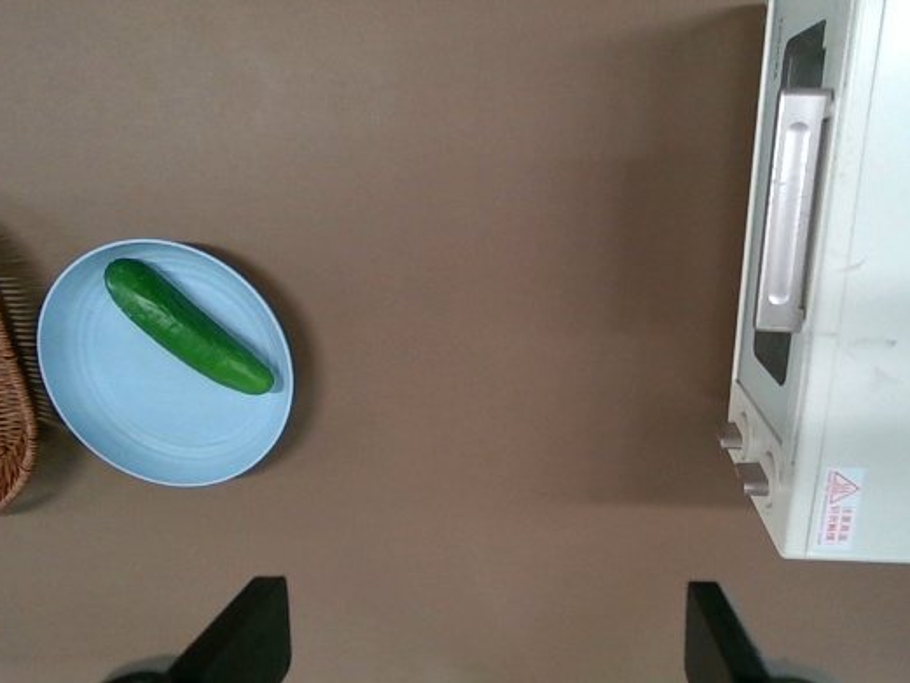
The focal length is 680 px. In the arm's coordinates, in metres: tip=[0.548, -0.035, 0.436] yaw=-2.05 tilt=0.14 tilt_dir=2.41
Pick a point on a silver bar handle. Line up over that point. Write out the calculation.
Silver bar handle: pixel (804, 105)
Going straight down, the gripper lands at: (550, 280)
Offset right in the picture ≈ 0.142 m
Offset up in the picture ≈ 0.122 m
Picture right, in the arm's axes = (cos(yaw), sin(yaw)) = (cos(-2.05), sin(-2.05)) = (-0.461, -0.887)
Picture up, in the arm's axes = (-sin(yaw), cos(yaw)) = (0.887, -0.461)
Move = offset right · picture right + offset up · picture up = 0.142 · (-0.461, -0.887) + 0.122 · (0.887, -0.461) = (0.043, -0.182) m
Goal = tip + move = (0.548, -0.035) + (0.043, -0.182) = (0.591, -0.217) m
Length of the move = √(0.043² + (-0.182)²) = 0.187 m
Already lined up (within 0.02 m)? 0.187 ≥ 0.02, so no
